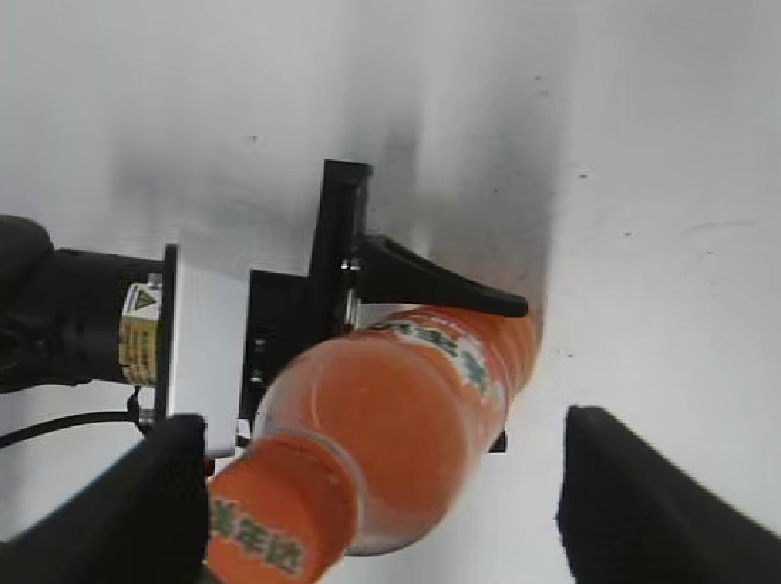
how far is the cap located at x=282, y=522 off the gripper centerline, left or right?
Left by 2.0 cm

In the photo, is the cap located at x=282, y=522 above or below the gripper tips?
Below

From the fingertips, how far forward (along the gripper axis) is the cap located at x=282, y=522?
Around 0.6 cm

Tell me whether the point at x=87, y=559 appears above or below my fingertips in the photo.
Below

